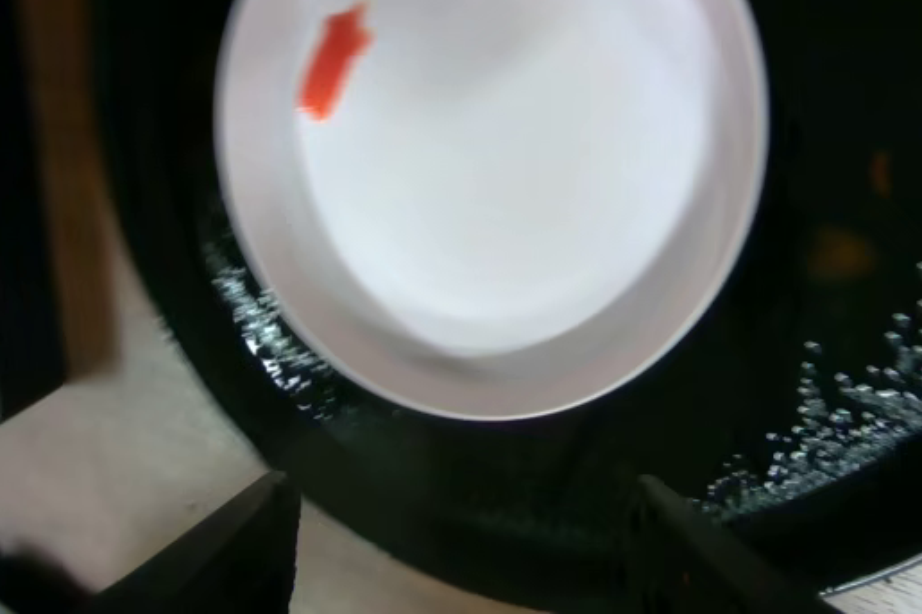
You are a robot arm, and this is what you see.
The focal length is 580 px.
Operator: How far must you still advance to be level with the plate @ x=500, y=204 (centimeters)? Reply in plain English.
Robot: Measured along the approach axis, the fingertips are short of the plate @ x=500, y=204 by 13.1 centimeters.
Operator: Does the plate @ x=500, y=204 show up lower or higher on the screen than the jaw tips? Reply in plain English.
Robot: In the picture, the plate @ x=500, y=204 appears higher than the jaw tips.
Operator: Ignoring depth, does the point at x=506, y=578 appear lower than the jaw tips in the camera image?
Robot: Yes.
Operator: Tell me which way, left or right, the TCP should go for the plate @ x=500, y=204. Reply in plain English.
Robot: Relative to my fingers, the plate @ x=500, y=204 is on my right.
